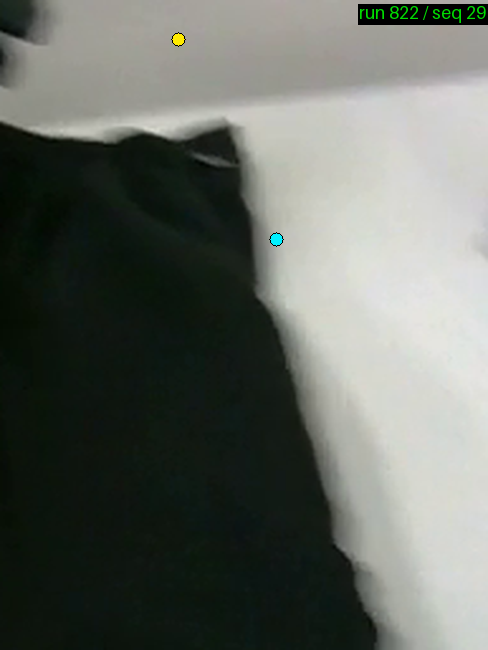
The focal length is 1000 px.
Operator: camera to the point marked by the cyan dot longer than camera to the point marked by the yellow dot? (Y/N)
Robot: N
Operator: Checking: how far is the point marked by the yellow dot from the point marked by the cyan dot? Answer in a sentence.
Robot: It's about 0.291 meters.
